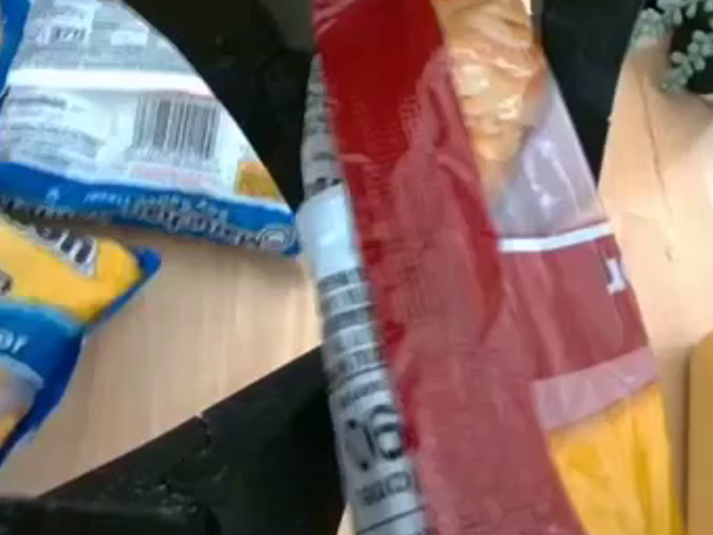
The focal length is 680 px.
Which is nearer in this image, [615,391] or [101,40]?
[615,391]

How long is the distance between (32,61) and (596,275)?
9.88 inches

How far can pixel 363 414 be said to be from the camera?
0.07 metres

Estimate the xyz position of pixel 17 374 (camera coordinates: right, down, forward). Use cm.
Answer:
(-10.0, 3.2, 22.6)

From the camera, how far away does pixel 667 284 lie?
40.1 centimetres

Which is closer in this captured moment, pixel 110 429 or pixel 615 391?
pixel 615 391

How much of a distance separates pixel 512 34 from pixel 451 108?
1.5 cm

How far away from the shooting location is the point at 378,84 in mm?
81

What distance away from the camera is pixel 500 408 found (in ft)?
0.23

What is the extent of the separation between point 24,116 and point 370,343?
23.0 cm

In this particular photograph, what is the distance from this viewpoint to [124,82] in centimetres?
27.1

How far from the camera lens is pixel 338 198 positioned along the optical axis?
0.08 meters

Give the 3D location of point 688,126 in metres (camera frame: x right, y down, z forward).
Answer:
(0.252, -0.107, 0.476)

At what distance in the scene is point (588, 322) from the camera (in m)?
0.08

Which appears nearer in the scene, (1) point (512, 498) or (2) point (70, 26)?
(1) point (512, 498)

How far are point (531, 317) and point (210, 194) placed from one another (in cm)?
21.4

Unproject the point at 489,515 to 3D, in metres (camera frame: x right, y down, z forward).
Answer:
(0.013, 0.024, 0.065)

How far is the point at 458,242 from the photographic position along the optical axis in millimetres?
75

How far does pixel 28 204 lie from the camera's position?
10.34 inches

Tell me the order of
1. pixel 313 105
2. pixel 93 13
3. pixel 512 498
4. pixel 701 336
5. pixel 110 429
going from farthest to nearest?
pixel 701 336 → pixel 93 13 → pixel 110 429 → pixel 313 105 → pixel 512 498

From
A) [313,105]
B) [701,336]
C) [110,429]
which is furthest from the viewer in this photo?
[701,336]
